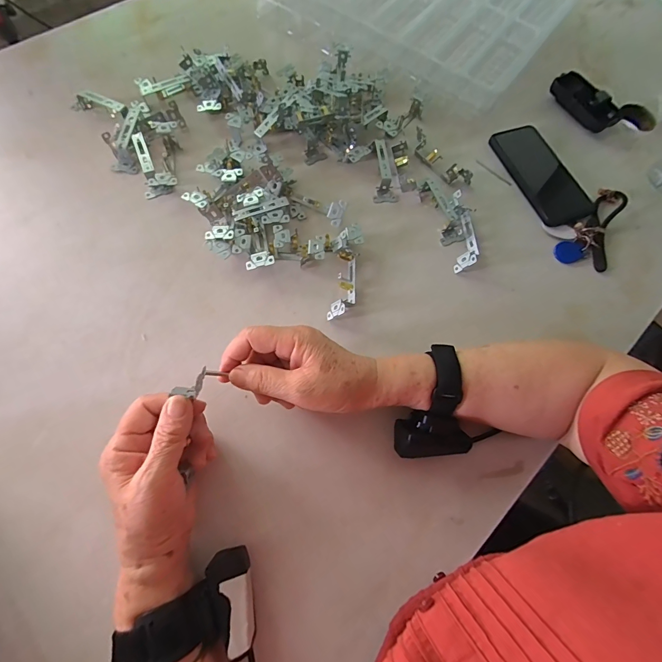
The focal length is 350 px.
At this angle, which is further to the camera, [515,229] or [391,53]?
[391,53]

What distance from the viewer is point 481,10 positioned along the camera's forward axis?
511 mm

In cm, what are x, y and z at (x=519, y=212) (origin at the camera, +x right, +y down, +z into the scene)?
(25.8, -16.4, 47.8)

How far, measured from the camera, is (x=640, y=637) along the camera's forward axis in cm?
18.4

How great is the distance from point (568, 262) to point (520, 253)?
68mm

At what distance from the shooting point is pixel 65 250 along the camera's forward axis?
41.3 cm

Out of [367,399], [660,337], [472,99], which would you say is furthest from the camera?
[660,337]

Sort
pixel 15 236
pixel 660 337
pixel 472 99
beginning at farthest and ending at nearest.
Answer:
pixel 660 337
pixel 472 99
pixel 15 236

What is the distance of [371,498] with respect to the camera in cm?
34.6

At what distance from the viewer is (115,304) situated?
39.7 centimetres

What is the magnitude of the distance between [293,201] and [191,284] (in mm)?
168

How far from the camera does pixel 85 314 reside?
0.389m

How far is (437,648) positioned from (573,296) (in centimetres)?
40.2

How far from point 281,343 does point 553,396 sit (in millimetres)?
250

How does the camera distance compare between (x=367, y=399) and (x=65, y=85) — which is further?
(x=65, y=85)

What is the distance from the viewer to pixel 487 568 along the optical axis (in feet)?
0.839

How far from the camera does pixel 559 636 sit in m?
0.201

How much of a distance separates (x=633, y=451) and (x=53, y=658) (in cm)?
48.8

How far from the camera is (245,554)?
11.91 inches

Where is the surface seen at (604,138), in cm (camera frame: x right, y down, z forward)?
(42.7, -30.1, 54.2)

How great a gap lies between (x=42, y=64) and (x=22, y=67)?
28mm

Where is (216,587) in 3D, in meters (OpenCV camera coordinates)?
(-0.091, 0.202, 0.280)

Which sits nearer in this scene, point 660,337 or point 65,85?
point 65,85
